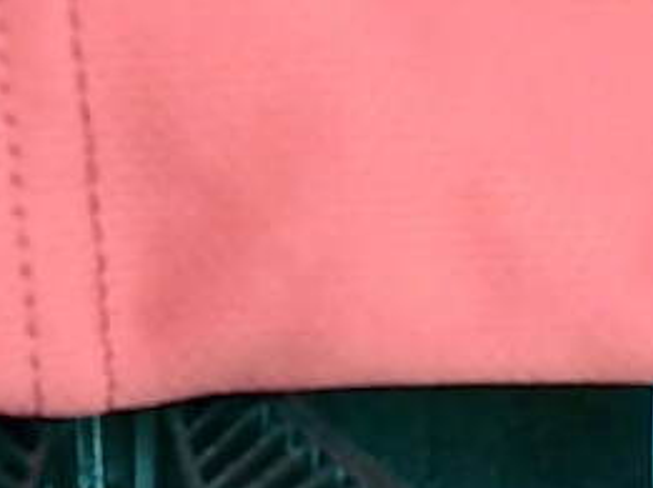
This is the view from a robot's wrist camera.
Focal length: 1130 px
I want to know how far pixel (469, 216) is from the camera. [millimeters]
about 109 millimeters
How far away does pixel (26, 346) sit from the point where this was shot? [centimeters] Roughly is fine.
about 10 centimeters
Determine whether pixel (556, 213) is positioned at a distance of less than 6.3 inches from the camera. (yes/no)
yes
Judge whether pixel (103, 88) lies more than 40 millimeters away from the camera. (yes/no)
yes
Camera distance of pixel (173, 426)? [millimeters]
about 107 millimeters
